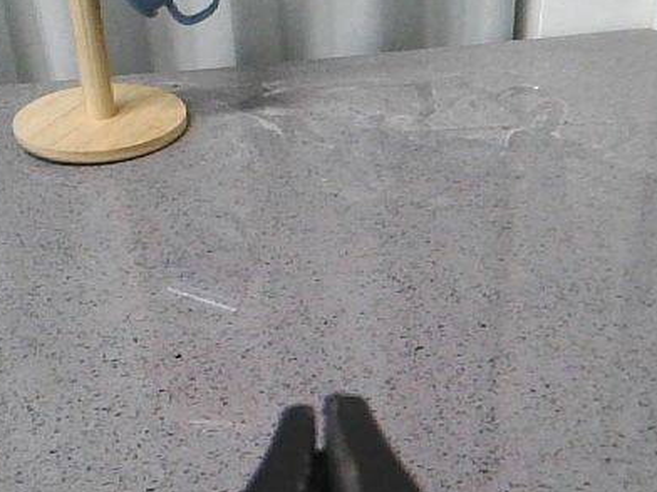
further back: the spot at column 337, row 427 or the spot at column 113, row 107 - The spot at column 113, row 107.
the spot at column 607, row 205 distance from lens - 19.9 inches.
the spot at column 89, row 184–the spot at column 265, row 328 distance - 8.2 inches.
